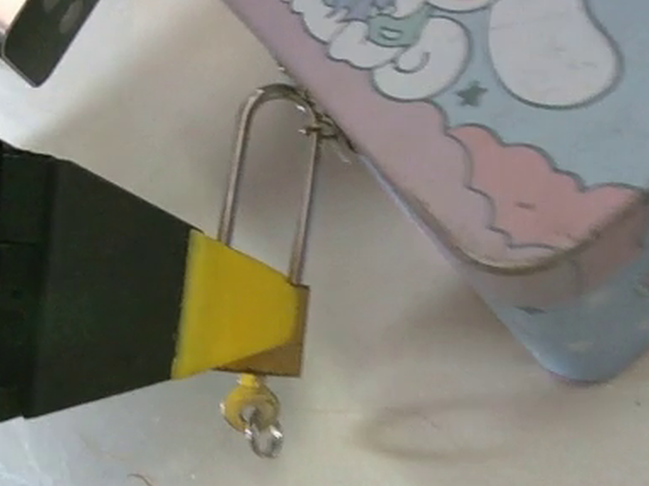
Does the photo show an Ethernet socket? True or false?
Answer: false
how long is the tiny key actually, not in the image
Use a full sentence.
Answer: The estimate for the length of the tiny key is 2.2 cm.
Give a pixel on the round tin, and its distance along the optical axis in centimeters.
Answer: I can't see the round tin here.
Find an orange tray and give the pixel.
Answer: I can't see the orange tray here.
From the camera, how far is the pale-blue cartoon tin at (516, 88)? Use a full sentence.
Answer: The depth of the pale-blue cartoon tin at (516, 88) is 12.3 cm.
